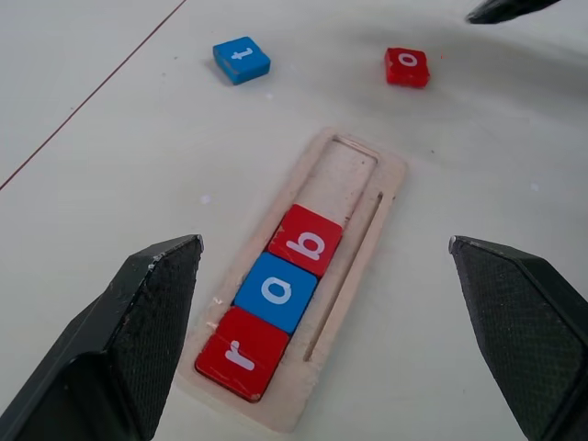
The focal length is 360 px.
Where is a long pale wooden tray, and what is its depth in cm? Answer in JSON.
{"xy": [344, 198], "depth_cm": 20.8}
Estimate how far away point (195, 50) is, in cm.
25.2
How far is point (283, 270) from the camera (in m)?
0.181
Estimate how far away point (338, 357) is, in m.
0.169
